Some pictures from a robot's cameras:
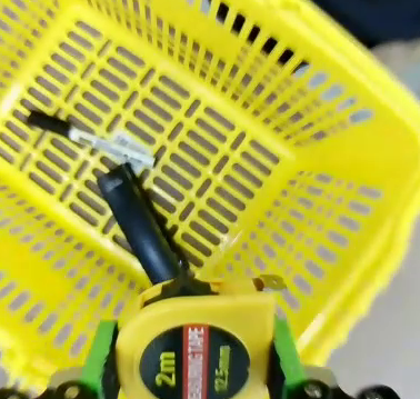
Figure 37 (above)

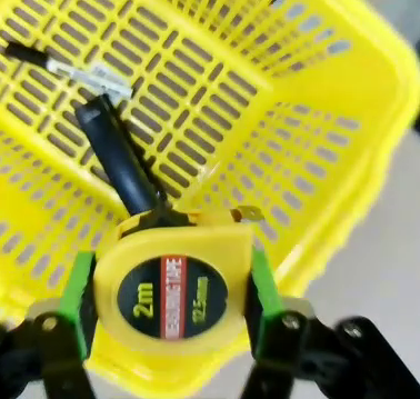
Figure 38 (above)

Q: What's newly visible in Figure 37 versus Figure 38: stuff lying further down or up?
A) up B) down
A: A
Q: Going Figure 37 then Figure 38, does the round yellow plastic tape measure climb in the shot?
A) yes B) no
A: A
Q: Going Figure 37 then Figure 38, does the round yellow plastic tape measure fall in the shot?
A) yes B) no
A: B
